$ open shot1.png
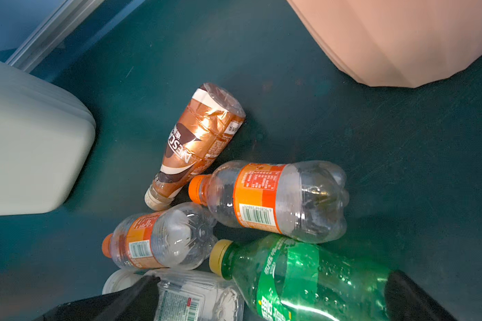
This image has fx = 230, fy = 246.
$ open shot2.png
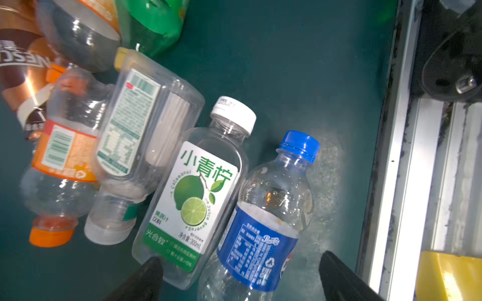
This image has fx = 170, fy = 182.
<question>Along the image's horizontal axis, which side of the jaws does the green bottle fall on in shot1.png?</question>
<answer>Right</answer>
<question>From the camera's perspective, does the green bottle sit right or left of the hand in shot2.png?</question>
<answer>Left</answer>
